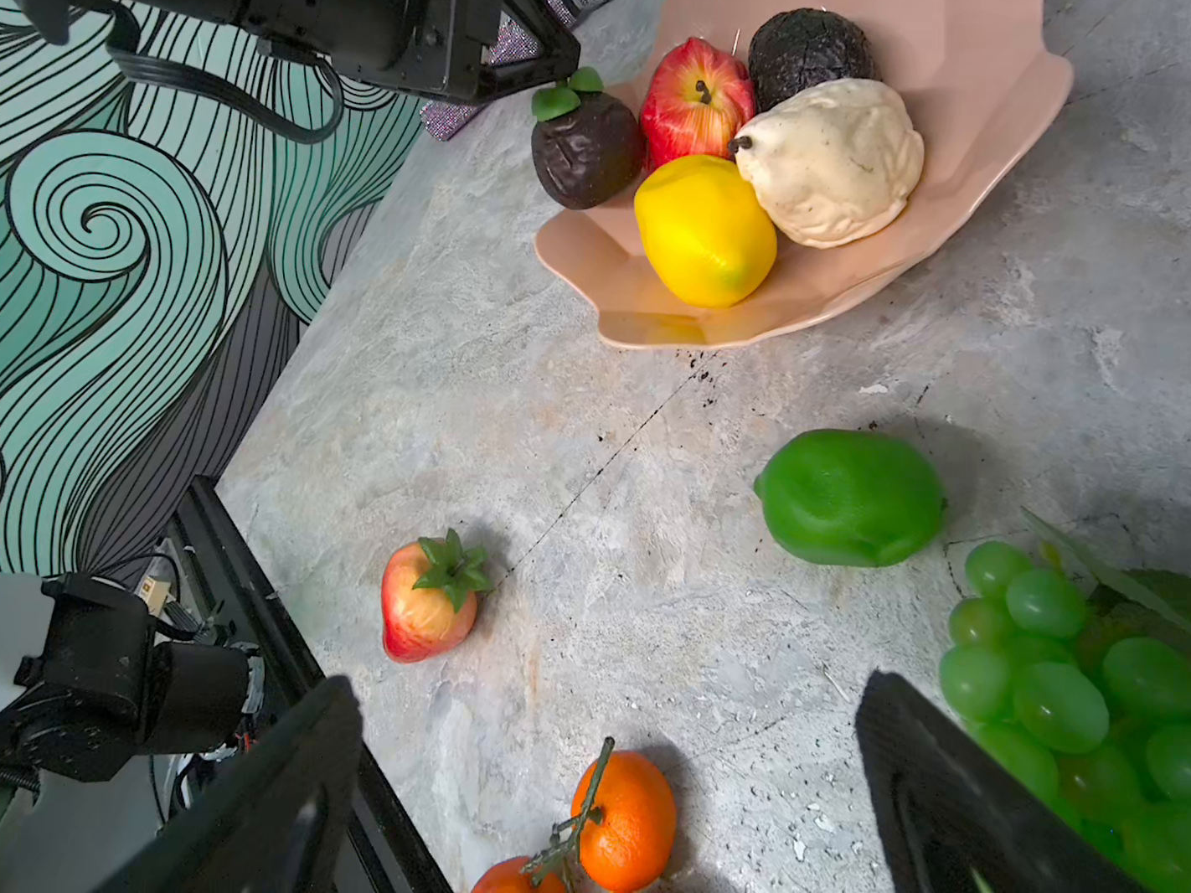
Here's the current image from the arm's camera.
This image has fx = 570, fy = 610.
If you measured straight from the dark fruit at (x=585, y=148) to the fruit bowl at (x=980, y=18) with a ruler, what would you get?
approx. 18.6 centimeters
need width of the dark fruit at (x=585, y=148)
approx. 6.0 centimeters
